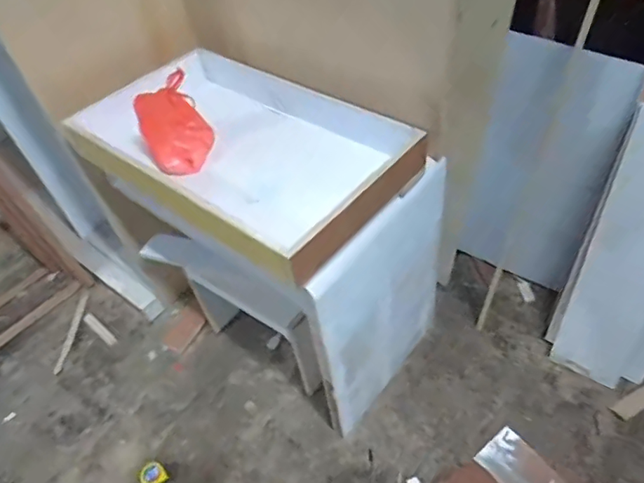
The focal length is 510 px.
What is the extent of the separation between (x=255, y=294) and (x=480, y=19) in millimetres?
950

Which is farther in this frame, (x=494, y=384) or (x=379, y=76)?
(x=494, y=384)

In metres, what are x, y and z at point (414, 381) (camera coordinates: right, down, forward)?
(0.286, 0.429, 1.542)

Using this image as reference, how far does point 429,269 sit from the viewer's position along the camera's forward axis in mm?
1620

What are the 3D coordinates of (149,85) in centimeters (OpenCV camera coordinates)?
(-42.5, -38.5, 127.8)

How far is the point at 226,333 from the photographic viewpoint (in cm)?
176.5

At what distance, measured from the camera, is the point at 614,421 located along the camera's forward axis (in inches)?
55.96

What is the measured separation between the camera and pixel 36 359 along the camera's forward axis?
1.740m

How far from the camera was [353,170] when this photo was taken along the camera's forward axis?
1.545 meters

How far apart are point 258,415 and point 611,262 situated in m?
1.185

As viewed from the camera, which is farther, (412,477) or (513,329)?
(513,329)

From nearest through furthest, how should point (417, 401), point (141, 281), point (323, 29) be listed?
point (323, 29), point (417, 401), point (141, 281)

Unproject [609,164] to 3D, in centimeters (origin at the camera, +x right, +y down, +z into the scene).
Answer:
(75.0, -20.0, 127.9)

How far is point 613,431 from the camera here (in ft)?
4.606

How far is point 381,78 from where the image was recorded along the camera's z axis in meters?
1.304

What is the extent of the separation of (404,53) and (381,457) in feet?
3.533

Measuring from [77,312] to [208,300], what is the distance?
49.9 centimetres

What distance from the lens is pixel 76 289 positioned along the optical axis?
1922mm

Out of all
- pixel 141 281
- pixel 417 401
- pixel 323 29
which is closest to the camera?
pixel 323 29

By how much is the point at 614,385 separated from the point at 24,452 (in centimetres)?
178.8

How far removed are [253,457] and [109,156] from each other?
35.89 inches

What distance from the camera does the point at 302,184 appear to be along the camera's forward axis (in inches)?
64.87
